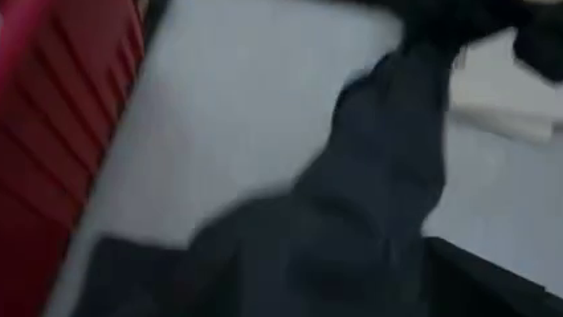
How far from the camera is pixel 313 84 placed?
1.882 feet

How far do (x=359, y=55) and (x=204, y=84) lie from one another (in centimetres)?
21.7

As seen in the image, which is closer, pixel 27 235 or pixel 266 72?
pixel 27 235

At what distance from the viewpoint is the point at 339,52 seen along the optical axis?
1.980 feet

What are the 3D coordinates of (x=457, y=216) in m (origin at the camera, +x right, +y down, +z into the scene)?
(0.209, 0.069, 0.493)

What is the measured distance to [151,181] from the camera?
49.2 centimetres

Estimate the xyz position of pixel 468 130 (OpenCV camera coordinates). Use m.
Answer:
(0.245, -0.036, 0.552)

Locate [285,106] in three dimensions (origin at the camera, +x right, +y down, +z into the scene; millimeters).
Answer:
(6, -65, 554)

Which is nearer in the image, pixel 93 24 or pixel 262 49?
pixel 93 24

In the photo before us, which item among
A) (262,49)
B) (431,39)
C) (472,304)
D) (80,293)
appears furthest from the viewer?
(262,49)

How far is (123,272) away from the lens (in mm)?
441

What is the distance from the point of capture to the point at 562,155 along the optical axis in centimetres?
53.8

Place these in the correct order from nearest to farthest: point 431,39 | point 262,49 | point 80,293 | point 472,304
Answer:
1. point 472,304
2. point 431,39
3. point 80,293
4. point 262,49

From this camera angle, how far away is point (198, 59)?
0.580 meters

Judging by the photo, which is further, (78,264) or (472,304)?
(78,264)

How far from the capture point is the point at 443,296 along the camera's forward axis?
0.298 feet

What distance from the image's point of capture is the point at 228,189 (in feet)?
1.620

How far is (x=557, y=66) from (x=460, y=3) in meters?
0.067

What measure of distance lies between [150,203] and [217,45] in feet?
0.785

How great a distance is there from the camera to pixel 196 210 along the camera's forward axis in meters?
0.480

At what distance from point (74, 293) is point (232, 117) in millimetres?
261

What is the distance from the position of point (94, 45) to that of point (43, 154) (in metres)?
0.110

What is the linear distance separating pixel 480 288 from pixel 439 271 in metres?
0.017
